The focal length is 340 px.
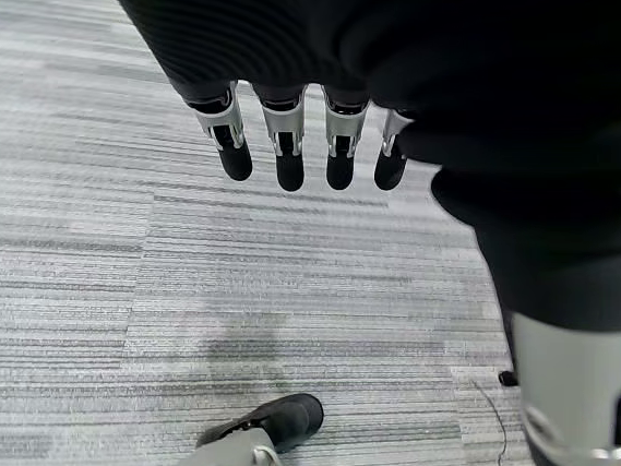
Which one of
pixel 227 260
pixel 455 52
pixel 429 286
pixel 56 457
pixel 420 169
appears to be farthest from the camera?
pixel 420 169

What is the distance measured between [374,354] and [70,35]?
0.89m

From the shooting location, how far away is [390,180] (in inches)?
7.78

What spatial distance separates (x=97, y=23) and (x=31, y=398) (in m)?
0.76

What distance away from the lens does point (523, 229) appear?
61 mm

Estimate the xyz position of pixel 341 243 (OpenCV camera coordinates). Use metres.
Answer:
(0.059, 0.022, 0.658)

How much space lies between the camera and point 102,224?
22.54 inches

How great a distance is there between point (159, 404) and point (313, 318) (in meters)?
0.26

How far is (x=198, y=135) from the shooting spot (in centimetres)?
69.5

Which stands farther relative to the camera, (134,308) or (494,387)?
(494,387)

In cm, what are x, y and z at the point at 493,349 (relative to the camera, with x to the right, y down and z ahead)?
(34.4, 22.0, 63.0)

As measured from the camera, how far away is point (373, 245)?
0.67 m

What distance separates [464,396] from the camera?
0.57m

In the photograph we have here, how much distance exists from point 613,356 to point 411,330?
0.58m

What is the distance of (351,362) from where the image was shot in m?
0.56

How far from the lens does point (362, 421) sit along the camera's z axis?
0.52 metres

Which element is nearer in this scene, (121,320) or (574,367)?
(574,367)

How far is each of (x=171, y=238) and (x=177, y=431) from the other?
0.30 meters

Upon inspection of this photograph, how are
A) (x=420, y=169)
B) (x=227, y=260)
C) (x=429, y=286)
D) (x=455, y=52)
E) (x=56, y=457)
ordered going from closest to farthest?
1. (x=455, y=52)
2. (x=56, y=457)
3. (x=227, y=260)
4. (x=429, y=286)
5. (x=420, y=169)

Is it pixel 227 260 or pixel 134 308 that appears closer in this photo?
pixel 134 308

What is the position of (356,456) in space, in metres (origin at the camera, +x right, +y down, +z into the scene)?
(0.069, 0.337, 0.495)

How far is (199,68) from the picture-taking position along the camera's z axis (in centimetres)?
8.9

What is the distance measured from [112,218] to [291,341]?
0.37 m
